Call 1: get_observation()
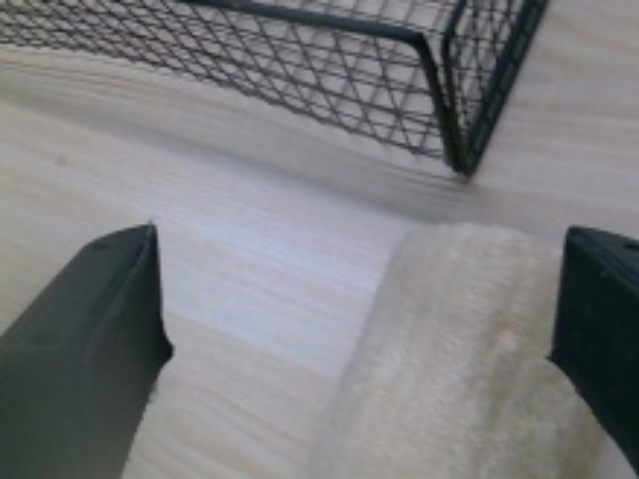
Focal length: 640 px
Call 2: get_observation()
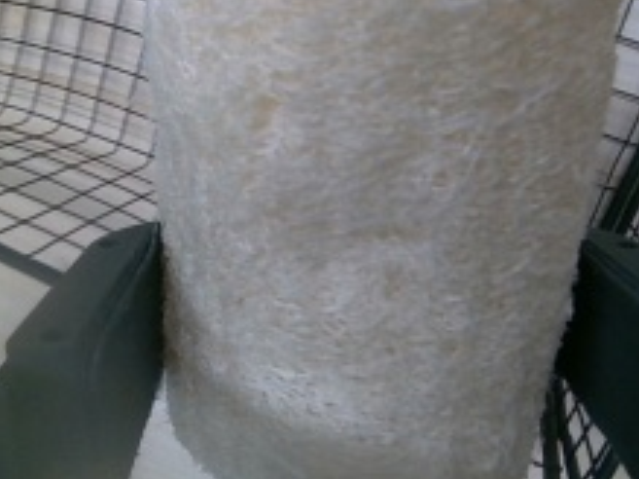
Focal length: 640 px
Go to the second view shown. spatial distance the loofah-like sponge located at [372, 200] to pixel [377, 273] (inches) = 0.3
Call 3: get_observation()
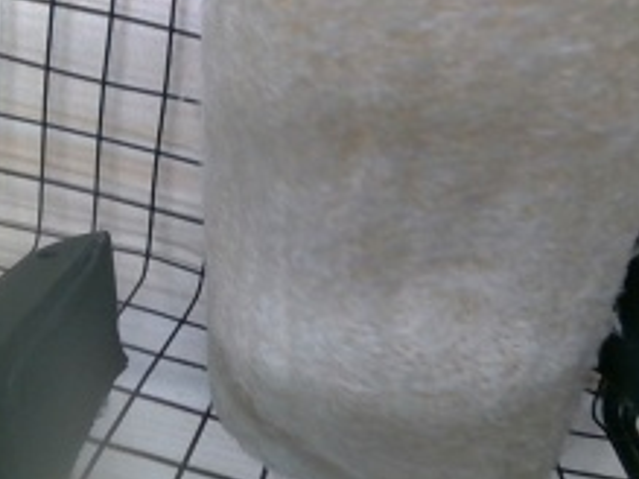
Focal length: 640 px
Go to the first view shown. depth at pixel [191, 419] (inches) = 8.8
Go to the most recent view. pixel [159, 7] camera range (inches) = 5.0
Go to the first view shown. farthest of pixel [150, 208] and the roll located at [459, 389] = pixel [150, 208]
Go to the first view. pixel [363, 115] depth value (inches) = 9.6
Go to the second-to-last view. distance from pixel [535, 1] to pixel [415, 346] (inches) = 1.5
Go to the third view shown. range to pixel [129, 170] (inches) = 5.5
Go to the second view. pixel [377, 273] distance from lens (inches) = 2.8
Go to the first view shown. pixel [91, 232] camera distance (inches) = 10.5
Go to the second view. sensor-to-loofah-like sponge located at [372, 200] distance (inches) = 2.6
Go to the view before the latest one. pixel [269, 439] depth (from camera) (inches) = 3.2
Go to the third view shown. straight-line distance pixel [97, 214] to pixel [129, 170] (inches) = 0.5
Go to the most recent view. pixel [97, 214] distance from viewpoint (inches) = 5.7
